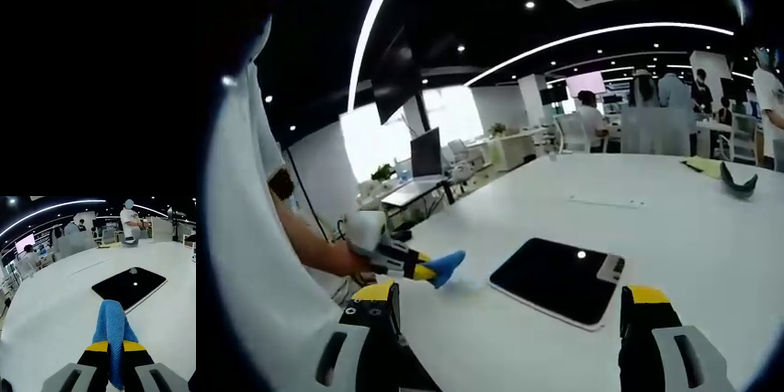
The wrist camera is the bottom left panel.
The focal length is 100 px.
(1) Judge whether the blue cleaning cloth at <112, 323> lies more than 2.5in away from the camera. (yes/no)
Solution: Yes
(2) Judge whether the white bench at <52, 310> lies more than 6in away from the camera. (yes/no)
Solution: Yes
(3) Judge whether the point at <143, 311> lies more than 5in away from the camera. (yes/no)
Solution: Yes
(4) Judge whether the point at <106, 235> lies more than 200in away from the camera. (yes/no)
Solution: No
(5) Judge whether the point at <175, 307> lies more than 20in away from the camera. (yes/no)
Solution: No
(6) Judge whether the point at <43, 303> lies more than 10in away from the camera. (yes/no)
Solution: Yes
